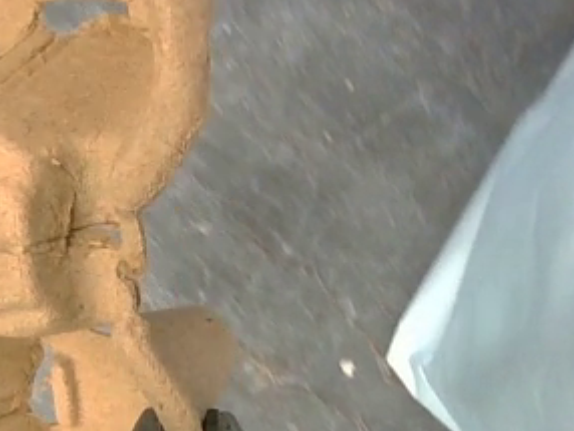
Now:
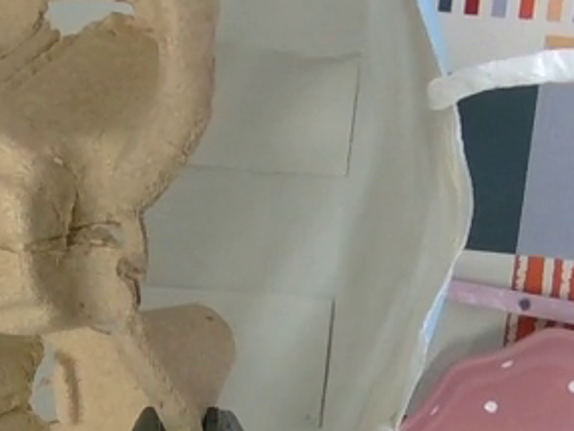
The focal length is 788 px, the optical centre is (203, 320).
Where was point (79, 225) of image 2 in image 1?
moved
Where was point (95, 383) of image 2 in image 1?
moved
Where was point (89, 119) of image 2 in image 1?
moved
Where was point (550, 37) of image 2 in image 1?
out of view
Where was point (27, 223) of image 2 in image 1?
moved
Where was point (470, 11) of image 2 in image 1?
out of view
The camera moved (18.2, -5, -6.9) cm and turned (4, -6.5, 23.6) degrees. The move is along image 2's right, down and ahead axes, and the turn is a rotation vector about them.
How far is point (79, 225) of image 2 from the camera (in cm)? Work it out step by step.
Match in image 1: it moved, so can't triangulate
Depth by eye ≈ 12.8 cm
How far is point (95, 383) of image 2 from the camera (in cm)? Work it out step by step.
Match in image 1: it moved, so can't triangulate
Depth by eye ≈ 16.4 cm
